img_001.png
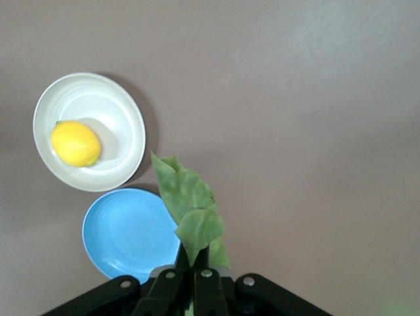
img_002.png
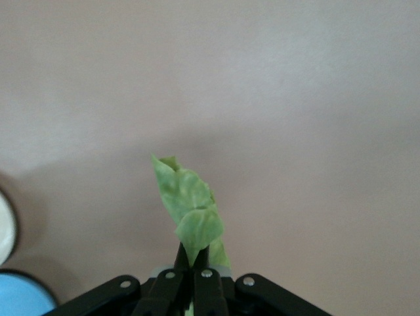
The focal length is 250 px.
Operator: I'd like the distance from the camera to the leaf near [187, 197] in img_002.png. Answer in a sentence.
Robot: The scene depth at the leaf near [187, 197] in img_002.png is 14.8 cm.
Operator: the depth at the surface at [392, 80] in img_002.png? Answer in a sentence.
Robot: The distance between the lens and the surface at [392, 80] in img_002.png is 37.2 cm.
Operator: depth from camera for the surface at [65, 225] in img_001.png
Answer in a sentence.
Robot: The depth of the surface at [65, 225] in img_001.png is 48.6 cm.
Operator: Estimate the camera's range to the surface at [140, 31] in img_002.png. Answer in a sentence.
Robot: Seen from the camera, the surface at [140, 31] in img_002.png lies at a depth of 38.5 cm.
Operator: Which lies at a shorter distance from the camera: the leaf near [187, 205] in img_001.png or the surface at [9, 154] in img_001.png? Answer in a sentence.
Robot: In the comparison between the leaf near [187, 205] in img_001.png and the surface at [9, 154] in img_001.png, the closer to the camera is the leaf near [187, 205] in img_001.png.
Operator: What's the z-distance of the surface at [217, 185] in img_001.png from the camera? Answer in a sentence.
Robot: The surface at [217, 185] in img_001.png sits 43.1 cm from the camera.
